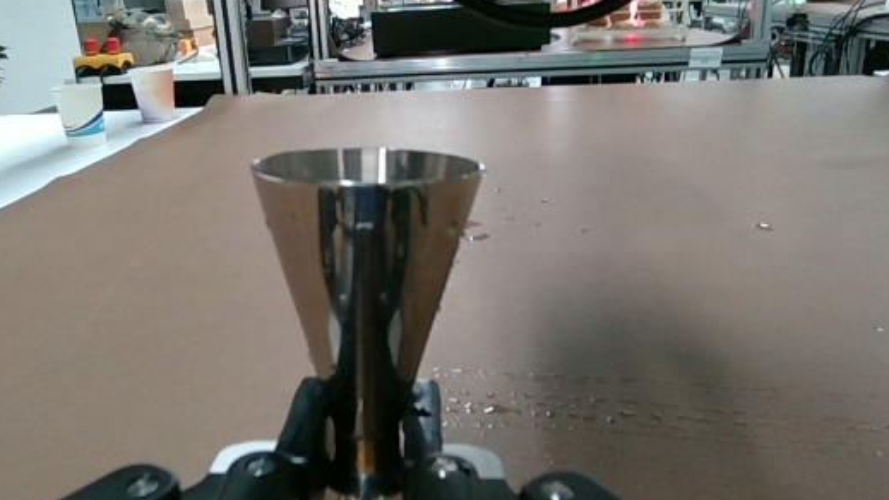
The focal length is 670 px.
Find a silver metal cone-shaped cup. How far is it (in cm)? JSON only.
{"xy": [367, 221], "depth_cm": 11.4}
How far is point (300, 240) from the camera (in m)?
0.119
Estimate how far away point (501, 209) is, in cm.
56.0
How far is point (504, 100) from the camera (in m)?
1.065
